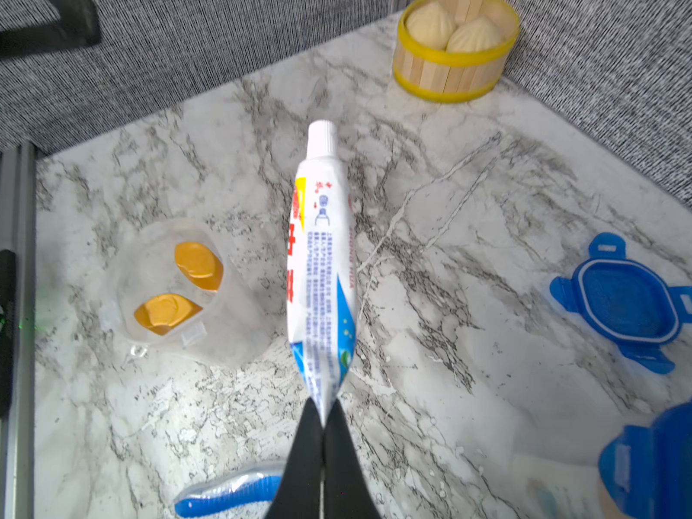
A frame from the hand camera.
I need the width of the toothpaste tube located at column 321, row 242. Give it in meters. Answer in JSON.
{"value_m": 0.024}
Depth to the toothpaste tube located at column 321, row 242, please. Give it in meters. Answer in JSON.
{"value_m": 0.102}
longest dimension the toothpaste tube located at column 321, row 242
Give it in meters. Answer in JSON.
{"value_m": 0.105}
